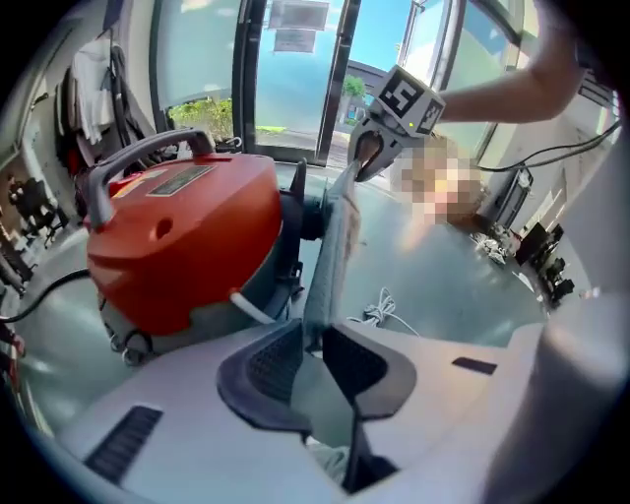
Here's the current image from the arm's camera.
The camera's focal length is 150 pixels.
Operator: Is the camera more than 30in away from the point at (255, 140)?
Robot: Yes
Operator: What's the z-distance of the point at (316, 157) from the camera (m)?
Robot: It's about 1.277m away.
